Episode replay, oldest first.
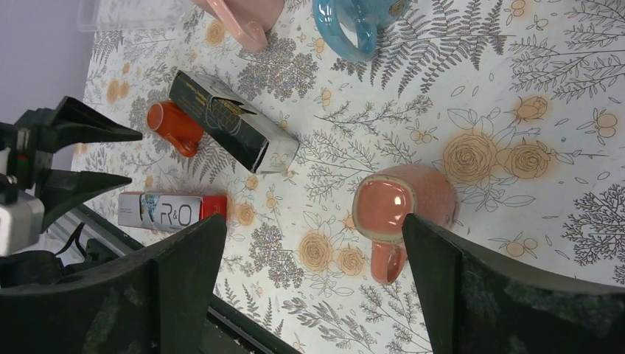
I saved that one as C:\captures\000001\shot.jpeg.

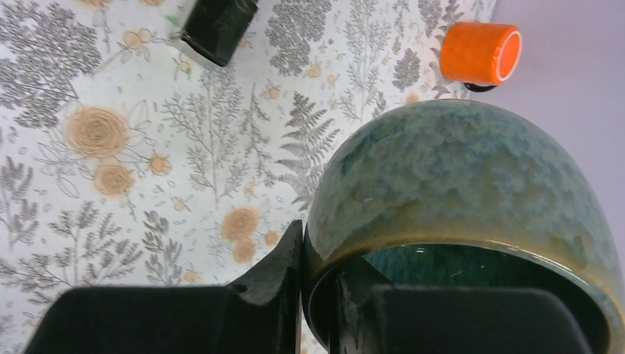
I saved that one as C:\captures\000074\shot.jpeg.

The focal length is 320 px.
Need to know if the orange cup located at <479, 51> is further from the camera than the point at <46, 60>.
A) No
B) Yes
B) Yes
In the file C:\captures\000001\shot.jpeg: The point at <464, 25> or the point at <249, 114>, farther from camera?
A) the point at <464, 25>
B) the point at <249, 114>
B) the point at <249, 114>
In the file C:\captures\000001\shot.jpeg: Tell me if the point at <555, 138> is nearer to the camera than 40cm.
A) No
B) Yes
B) Yes
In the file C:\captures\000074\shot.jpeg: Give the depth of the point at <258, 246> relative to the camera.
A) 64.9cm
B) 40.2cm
B) 40.2cm
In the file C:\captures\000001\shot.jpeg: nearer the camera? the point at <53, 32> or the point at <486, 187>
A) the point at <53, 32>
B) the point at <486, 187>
B) the point at <486, 187>
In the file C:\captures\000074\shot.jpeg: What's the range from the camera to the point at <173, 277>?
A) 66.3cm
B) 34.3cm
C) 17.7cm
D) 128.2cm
B) 34.3cm
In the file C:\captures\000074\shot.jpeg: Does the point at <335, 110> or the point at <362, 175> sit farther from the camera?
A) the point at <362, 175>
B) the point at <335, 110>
B) the point at <335, 110>
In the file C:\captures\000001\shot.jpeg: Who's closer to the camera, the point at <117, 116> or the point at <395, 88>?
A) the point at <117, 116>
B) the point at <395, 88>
B) the point at <395, 88>
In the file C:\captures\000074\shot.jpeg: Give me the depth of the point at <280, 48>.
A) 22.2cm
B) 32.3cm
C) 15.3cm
B) 32.3cm
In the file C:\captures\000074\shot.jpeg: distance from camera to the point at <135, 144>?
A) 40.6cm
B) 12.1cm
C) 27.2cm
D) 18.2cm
C) 27.2cm
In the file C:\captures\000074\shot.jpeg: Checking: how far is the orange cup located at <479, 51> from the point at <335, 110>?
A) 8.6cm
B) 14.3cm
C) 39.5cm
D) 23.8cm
D) 23.8cm
